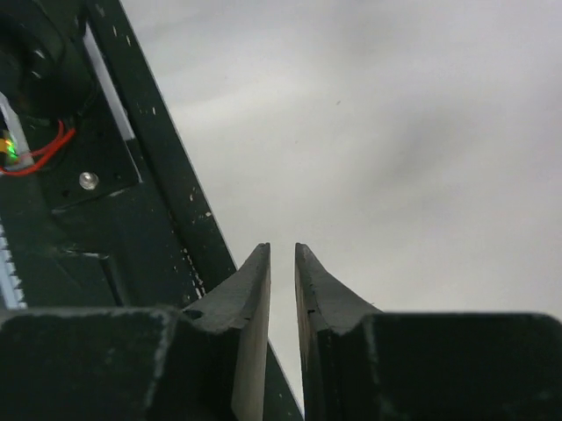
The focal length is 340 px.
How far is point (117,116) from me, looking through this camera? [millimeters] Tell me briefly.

Point (117,116) appears at a camera distance of 303 mm.

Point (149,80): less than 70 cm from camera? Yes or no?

Yes.

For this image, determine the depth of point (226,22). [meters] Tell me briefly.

Seen from the camera, point (226,22) lies at a depth of 0.352 m.

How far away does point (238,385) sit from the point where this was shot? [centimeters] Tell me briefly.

The depth of point (238,385) is 6.1 cm.

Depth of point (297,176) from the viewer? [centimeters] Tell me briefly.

Point (297,176) lies at roughly 32.0 cm from the camera.

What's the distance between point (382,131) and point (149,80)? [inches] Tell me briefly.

The 3D distance between point (382,131) and point (149,80) comes to 9.1 in.

